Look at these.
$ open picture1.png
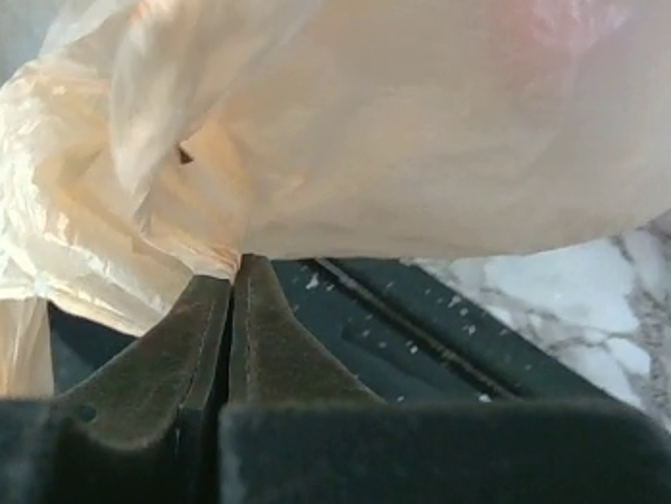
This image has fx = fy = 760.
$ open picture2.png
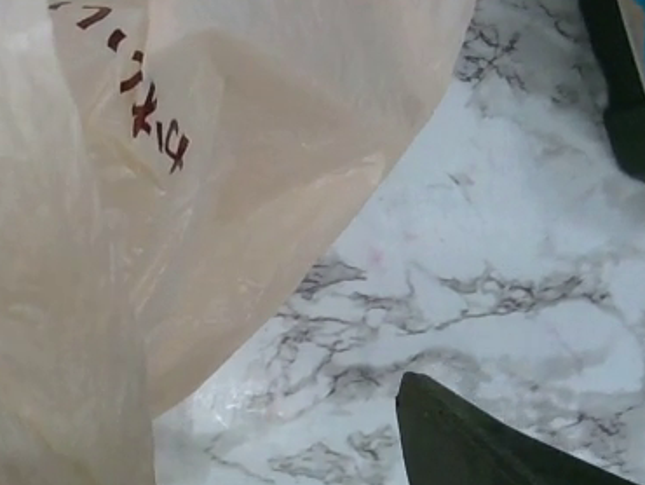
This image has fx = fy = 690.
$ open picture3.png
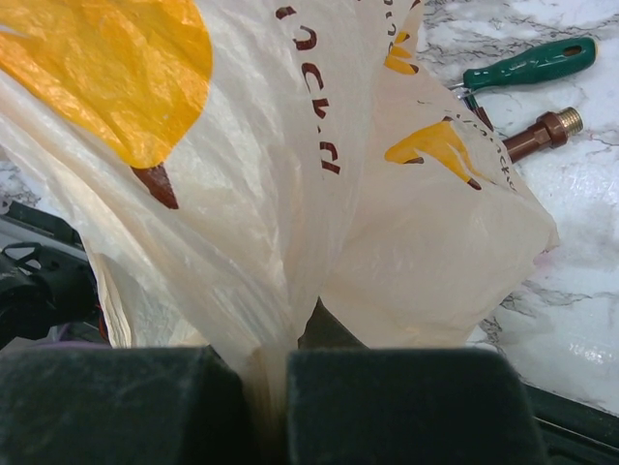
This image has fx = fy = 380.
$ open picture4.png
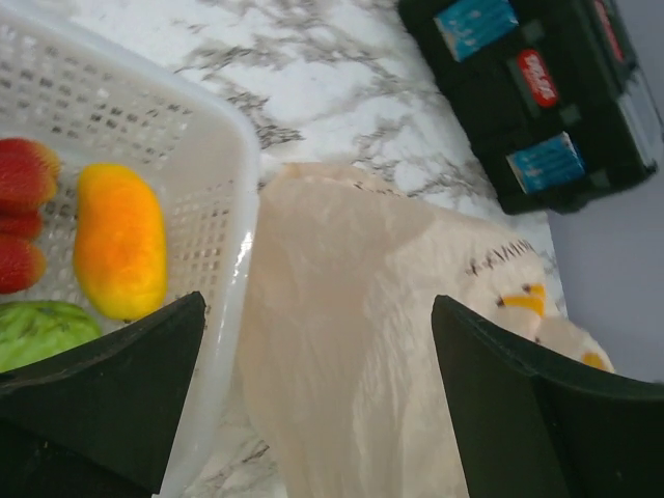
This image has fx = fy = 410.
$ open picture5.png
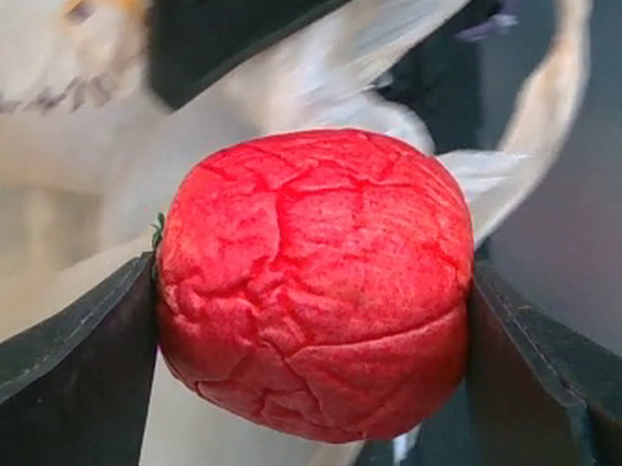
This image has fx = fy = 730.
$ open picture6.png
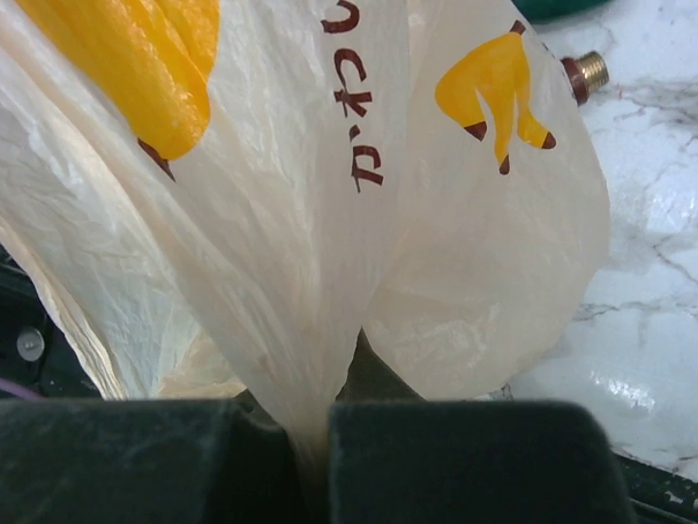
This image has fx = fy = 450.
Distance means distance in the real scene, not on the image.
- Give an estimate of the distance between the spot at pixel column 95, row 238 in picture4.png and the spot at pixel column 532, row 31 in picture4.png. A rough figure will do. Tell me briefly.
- 0.54m or so.
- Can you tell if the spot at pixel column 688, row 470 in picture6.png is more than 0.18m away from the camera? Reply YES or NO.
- YES
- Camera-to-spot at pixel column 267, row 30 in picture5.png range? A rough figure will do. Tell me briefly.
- About 0.20m.
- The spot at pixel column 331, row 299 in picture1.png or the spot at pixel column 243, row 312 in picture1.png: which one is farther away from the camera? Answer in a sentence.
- That's the spot at pixel column 331, row 299 in picture1.png.
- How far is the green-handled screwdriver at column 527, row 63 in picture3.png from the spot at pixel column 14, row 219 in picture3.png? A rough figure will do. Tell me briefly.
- About 0.63m, straight-line.
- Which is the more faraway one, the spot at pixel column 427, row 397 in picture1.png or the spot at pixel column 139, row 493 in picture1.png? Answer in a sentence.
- The spot at pixel column 427, row 397 in picture1.png is more distant.
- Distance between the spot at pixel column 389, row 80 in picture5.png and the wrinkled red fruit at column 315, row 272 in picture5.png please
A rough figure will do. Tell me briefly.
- Close to 0.34m.
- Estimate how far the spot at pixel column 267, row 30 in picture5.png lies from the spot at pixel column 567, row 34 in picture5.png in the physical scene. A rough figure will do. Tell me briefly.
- Roughly 0.10m in a straight line.
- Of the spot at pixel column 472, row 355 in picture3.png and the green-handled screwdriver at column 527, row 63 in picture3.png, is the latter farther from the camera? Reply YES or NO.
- YES
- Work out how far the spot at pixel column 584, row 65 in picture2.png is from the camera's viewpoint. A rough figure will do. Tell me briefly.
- Around 0.37m.
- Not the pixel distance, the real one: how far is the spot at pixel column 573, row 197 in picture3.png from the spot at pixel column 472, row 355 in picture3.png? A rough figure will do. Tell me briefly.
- 0.32m
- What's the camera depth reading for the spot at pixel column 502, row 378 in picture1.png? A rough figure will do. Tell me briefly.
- Roughly 0.32m from the viewpoint.
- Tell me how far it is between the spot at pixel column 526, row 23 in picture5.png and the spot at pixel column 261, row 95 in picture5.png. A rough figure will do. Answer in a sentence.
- The distance is about 0.36m.
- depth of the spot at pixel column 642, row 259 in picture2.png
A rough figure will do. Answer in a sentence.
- Its depth is about 0.39m.
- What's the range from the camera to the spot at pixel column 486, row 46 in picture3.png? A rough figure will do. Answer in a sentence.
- It's about 0.31m away.
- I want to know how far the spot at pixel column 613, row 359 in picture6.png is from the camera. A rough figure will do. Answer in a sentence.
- I'd say 0.26m.
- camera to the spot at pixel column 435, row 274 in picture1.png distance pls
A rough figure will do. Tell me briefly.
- Estimated at 0.32m.
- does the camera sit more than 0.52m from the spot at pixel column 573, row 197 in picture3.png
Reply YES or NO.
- NO
